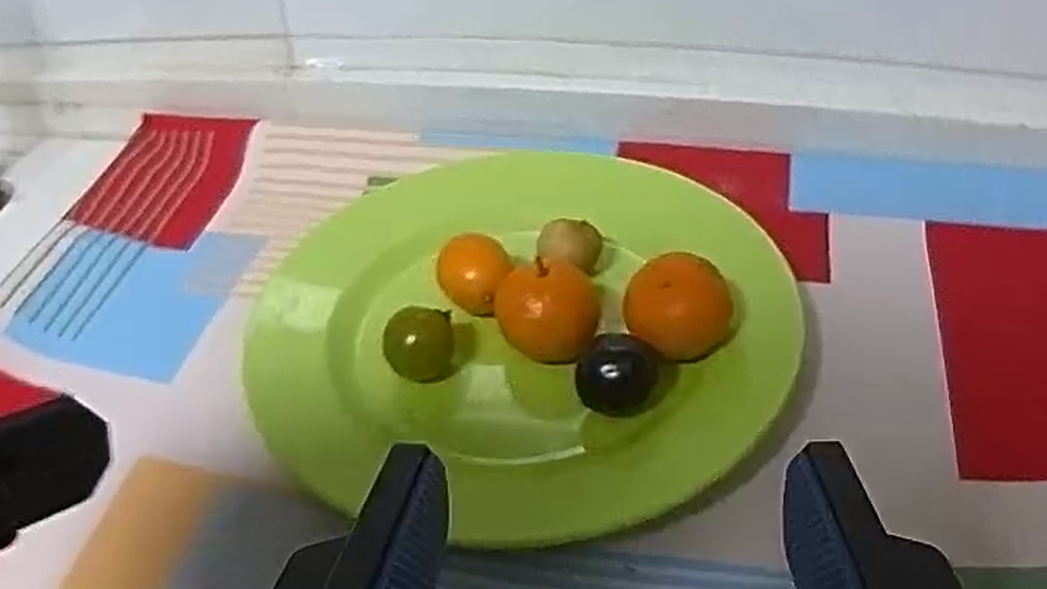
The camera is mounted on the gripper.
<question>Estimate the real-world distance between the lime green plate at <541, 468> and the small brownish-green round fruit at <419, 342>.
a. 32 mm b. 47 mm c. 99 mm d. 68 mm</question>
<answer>d</answer>
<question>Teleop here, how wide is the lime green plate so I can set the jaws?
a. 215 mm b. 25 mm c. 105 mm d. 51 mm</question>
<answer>a</answer>
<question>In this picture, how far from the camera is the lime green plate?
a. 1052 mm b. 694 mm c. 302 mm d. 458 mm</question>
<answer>c</answer>
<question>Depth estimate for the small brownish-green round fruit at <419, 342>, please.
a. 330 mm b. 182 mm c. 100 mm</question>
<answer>a</answer>
